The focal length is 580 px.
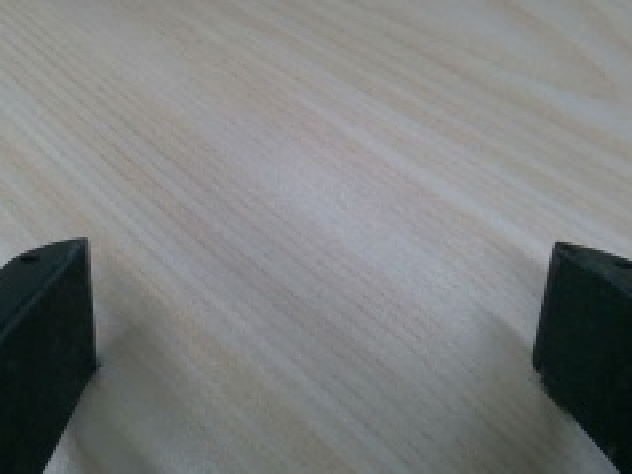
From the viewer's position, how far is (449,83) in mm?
138

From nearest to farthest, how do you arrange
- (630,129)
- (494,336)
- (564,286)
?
(564,286) → (494,336) → (630,129)

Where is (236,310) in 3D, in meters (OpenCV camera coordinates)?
(-0.015, 0.013, 0.106)

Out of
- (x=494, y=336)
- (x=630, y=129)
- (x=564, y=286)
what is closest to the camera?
(x=564, y=286)

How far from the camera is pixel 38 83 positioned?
0.419ft

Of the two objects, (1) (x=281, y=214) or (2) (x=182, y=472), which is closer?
(2) (x=182, y=472)

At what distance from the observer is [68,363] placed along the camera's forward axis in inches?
2.96

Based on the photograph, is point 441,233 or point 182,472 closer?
point 182,472

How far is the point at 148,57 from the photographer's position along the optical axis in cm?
13.4

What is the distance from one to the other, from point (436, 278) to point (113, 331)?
61 mm

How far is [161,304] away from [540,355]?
0.221 ft

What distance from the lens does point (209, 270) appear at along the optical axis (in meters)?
0.109

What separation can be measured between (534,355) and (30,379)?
82mm

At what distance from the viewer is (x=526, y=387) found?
104 millimetres

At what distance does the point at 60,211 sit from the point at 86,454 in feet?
0.157

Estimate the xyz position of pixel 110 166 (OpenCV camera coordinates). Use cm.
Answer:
(-4.3, -1.5, 11.9)

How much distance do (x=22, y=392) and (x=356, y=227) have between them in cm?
7.0

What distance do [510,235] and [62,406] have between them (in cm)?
8.8

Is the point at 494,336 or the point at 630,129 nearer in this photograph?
the point at 494,336

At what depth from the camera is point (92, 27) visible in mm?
138

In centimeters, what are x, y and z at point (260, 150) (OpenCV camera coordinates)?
(-1.2, -1.9, 12.4)

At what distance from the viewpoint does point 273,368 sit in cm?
10.1

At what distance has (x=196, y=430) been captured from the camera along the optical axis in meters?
0.095
